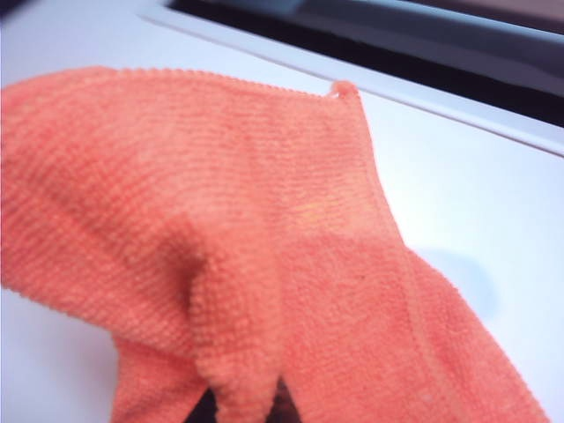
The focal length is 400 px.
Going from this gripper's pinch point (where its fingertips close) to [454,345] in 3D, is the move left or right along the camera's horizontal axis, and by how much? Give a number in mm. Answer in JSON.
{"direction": "right", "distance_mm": 70}

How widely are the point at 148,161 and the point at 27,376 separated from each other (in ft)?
0.494

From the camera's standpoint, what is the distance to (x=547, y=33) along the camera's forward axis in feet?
0.696

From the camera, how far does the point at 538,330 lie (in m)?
0.146

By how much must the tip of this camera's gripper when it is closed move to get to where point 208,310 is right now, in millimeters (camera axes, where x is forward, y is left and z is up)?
(-13, 7, 16)

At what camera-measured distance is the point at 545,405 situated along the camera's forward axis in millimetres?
134

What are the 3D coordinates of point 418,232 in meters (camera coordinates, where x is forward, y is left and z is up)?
(0.173, -0.056, -0.009)

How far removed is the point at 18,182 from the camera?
0.078 m

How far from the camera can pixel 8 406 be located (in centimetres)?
16.9

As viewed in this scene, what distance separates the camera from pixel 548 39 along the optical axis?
0.210 meters

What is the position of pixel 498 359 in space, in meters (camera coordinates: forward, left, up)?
(0.140, -0.074, -0.052)

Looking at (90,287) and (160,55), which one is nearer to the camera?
(90,287)

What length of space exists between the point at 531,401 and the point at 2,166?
0.163 meters

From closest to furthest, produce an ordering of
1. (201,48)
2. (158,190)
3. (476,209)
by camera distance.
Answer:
(158,190), (476,209), (201,48)

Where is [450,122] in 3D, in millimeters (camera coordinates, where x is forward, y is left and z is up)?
(197, -80, 43)

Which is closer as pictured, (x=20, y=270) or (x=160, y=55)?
(x=20, y=270)

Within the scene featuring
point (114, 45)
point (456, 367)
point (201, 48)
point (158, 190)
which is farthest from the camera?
point (114, 45)

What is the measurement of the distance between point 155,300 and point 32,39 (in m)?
0.320

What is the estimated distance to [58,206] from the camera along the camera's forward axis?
81 millimetres

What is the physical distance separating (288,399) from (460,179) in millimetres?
136

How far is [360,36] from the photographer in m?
0.239

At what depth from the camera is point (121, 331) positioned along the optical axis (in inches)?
3.56

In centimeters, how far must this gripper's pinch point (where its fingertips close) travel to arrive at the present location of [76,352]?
11.8

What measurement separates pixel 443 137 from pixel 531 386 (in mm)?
111

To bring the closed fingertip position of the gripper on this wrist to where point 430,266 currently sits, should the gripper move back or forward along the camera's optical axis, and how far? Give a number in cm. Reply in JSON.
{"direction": "forward", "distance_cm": 6.6}

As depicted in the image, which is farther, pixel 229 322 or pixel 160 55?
pixel 160 55
